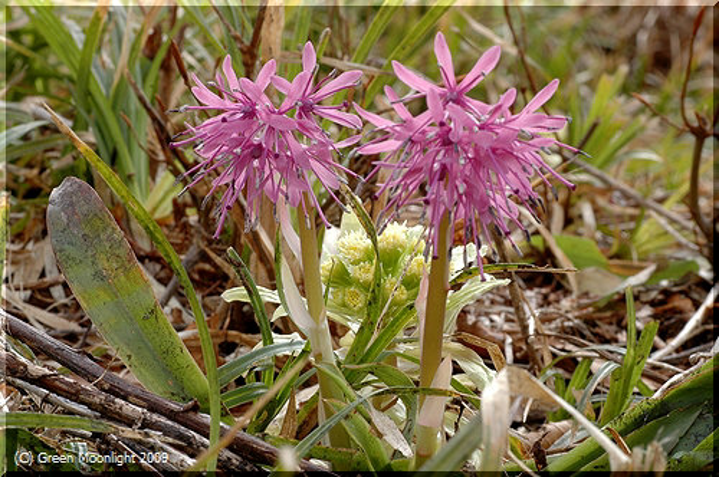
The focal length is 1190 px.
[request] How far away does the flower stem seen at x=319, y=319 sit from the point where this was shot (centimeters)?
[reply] 35.5
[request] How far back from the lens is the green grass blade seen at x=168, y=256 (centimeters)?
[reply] 34.5
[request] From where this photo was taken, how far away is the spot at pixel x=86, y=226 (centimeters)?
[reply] 35.4
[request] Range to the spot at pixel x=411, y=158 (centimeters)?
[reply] 31.4
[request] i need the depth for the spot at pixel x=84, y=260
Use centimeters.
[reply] 35.2
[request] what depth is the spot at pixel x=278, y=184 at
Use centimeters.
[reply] 33.5
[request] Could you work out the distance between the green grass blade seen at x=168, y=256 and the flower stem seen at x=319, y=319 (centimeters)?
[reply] 4.9
